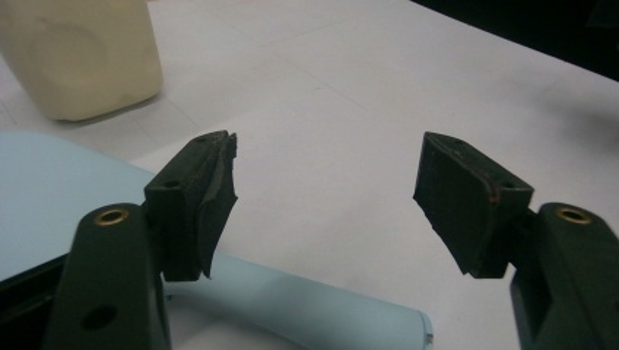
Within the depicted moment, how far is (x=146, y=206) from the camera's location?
0.245 ft

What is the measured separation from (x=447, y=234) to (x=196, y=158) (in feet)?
0.247

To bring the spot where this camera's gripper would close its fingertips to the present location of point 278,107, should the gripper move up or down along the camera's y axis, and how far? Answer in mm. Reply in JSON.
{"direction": "up", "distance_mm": 50}

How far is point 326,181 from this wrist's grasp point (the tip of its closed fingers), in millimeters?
101

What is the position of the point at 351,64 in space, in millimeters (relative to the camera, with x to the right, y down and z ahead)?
(41, -111, 317)

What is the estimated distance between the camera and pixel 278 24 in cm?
36.1

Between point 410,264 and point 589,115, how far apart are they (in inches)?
10.90

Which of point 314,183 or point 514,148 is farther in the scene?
point 514,148

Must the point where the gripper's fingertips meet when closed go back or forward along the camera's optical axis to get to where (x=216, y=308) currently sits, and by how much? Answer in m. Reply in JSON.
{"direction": "forward", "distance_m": 0.031}

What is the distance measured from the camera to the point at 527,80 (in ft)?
1.123

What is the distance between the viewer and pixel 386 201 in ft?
0.663

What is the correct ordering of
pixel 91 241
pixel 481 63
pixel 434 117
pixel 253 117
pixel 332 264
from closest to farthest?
1. pixel 91 241
2. pixel 332 264
3. pixel 253 117
4. pixel 434 117
5. pixel 481 63

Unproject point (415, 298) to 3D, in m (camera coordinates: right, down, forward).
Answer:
(0.054, 0.063, 0.161)

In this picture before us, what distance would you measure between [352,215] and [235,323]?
88mm

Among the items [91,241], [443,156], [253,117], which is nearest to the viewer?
[91,241]

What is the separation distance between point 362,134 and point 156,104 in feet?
0.521

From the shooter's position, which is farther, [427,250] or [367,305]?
[427,250]

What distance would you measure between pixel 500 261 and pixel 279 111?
20.1 centimetres

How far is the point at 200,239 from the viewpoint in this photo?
0.258ft

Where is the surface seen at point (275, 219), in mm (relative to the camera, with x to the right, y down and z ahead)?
(-20, 25, 183)

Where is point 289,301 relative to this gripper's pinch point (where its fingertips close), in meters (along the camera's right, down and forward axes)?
(-0.013, 0.055, 0.018)

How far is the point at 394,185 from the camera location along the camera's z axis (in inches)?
8.36

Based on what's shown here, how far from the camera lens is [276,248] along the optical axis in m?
0.170

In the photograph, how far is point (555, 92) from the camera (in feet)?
1.091

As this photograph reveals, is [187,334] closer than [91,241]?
No

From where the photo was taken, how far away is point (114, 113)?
227mm

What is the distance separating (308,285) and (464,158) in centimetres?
8.0
